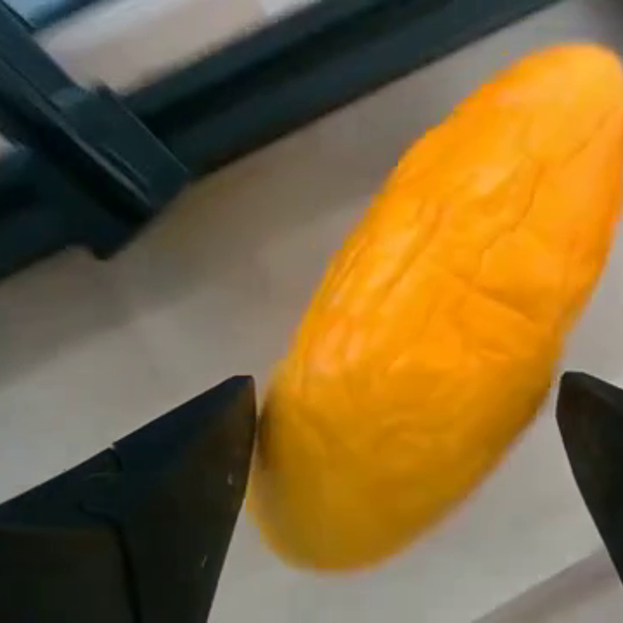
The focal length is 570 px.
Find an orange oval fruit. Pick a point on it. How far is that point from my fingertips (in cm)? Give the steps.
Where the fingertips would meet: pixel (421, 405), depth ≈ 10.9 cm
Orange oval fruit: pixel (442, 329), depth ≈ 9.6 cm
Ahead = object depth − fingertip depth = 9.6 − 10.9 = -1.3 cm
Right of the fingertips ≈ 0.2 cm
Down from the fingertips ≈ -1.5 cm
Distance = √(ahead² + right² + down²) = √((-1.3)² + 0.2² + (-1.5)²) = 2.0 cm
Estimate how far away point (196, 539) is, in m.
0.08
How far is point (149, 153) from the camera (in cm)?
11.7
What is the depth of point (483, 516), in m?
0.16
